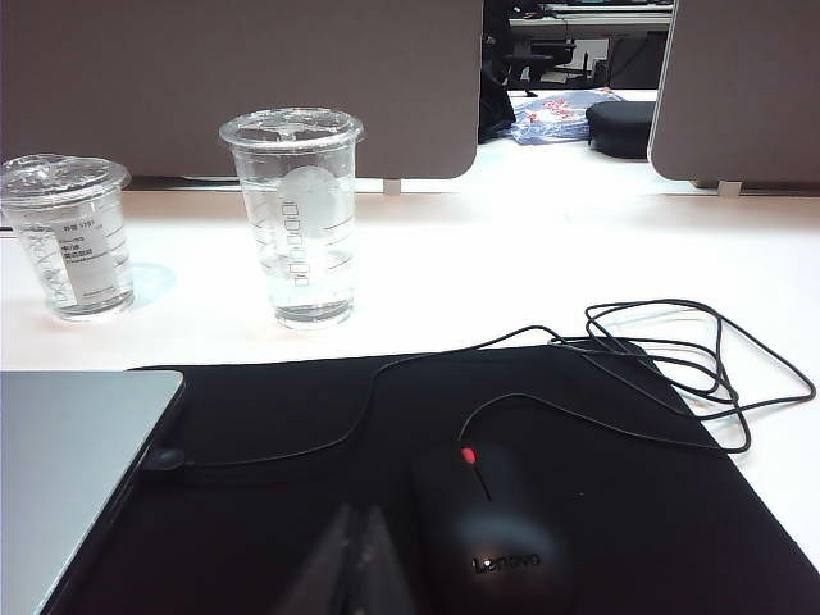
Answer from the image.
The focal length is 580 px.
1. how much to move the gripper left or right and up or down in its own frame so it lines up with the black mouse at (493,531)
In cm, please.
3.9 cm to the right, then 12.6 cm down
